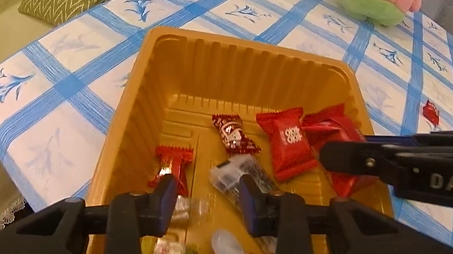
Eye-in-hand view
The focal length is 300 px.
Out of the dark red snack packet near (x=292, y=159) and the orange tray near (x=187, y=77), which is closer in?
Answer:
The dark red snack packet is the nearer one.
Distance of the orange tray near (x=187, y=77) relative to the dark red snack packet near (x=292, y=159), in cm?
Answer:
The distance is about 13.1 cm.
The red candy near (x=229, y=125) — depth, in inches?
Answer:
Looks like 10.7 in.
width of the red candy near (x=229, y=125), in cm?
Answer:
Roughly 2.1 cm.
